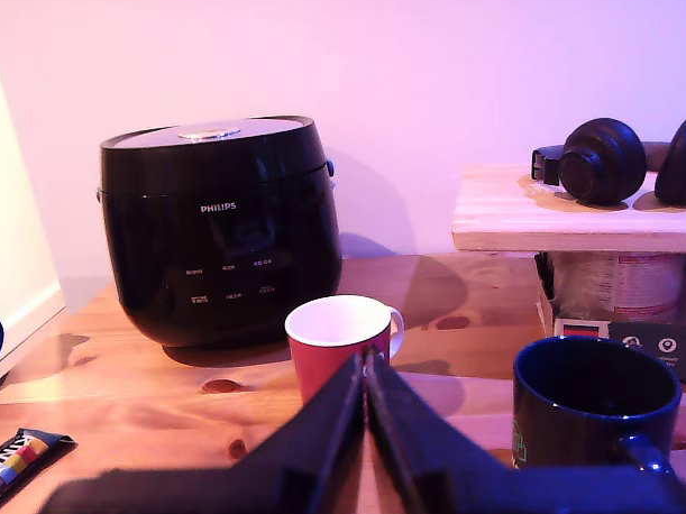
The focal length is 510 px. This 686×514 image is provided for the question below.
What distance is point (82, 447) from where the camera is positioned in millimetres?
427

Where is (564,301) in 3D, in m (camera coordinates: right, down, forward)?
(0.194, 0.039, 0.443)

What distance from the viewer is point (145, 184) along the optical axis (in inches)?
17.89

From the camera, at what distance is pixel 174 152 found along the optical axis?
44.3cm

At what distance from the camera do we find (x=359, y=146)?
749 mm

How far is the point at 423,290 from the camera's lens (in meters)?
0.635

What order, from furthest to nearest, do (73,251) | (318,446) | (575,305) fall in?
(73,251)
(575,305)
(318,446)

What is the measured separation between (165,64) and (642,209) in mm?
638

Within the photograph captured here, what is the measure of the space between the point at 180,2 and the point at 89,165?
284 millimetres

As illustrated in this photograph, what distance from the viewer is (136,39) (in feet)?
2.378

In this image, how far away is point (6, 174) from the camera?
2.517ft

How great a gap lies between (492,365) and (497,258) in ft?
0.900

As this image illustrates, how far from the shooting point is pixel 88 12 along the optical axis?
2.357 ft

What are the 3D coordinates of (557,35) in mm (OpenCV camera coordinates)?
(281, -291, 669)

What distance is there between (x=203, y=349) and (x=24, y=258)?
0.430m

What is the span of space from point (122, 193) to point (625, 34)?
25.24 inches

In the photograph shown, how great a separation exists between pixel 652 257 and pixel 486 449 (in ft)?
0.643

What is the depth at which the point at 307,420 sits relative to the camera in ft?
0.310

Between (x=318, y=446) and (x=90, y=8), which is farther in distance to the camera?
(x=90, y=8)

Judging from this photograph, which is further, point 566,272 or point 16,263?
point 16,263

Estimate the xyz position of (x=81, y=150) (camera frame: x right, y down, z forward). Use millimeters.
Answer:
(-401, -163, 793)

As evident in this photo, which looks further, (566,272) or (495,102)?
(495,102)

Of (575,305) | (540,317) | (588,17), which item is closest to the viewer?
(575,305)
